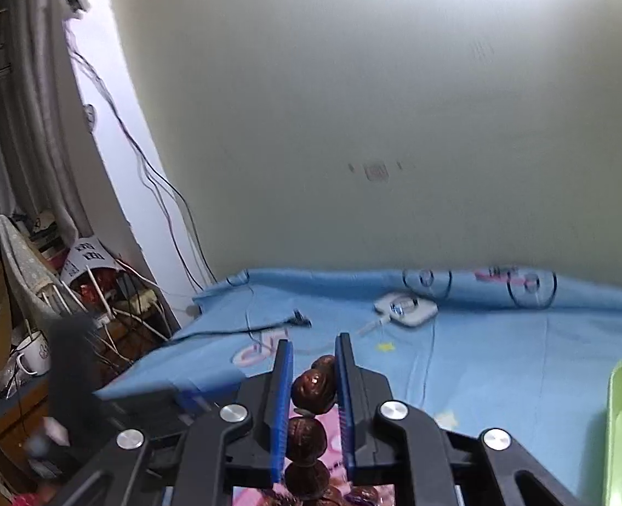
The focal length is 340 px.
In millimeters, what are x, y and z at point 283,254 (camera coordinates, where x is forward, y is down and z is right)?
(672, 4, -55)

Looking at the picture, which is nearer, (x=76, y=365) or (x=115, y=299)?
(x=76, y=365)

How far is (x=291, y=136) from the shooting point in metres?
0.53

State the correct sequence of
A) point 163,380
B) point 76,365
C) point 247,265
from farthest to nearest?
1. point 247,265
2. point 163,380
3. point 76,365

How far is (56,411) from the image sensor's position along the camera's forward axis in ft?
0.44

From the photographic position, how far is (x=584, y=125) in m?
0.27

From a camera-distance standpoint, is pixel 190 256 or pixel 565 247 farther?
pixel 190 256

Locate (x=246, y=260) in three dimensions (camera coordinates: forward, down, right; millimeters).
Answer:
(761, 17, -148)

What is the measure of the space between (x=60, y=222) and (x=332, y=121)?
1.04 meters

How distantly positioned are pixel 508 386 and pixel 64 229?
128.5 centimetres

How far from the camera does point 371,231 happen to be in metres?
0.52

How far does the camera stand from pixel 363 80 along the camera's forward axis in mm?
409

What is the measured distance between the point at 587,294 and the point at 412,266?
10.61 inches

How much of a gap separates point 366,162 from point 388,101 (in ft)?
0.32

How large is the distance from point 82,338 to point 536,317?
0.46m

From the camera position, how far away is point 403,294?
1.672ft

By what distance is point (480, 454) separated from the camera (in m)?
0.06

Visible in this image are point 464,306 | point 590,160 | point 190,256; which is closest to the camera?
point 590,160

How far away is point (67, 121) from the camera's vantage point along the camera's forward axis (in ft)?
2.39

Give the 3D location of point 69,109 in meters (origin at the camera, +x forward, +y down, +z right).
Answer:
(0.685, -0.399, -0.658)

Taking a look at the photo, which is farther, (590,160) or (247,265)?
(247,265)

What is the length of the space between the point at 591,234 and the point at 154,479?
1.526ft

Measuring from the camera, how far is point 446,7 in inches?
11.61
